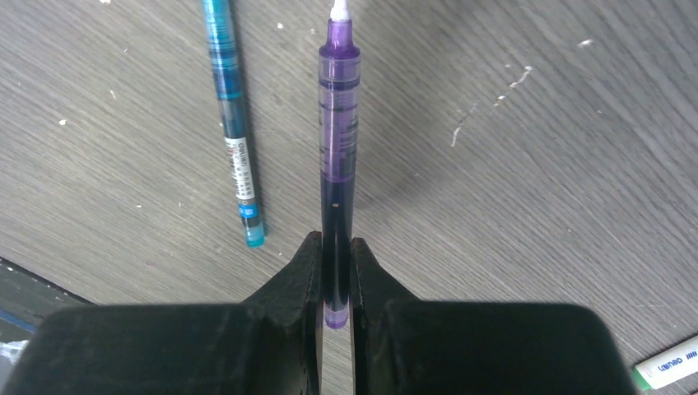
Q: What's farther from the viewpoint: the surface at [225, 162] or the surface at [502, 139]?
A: The surface at [225, 162].
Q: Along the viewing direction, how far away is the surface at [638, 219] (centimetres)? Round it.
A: Approx. 15 cm.
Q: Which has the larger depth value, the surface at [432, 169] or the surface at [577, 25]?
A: The surface at [432, 169].
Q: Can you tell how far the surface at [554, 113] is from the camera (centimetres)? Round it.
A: Approx. 13 cm.
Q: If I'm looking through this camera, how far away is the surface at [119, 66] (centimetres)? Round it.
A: Approx. 14 cm.
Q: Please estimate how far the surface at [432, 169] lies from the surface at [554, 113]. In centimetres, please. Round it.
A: Approx. 5 cm.
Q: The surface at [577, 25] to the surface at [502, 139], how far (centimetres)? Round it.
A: Approx. 4 cm.
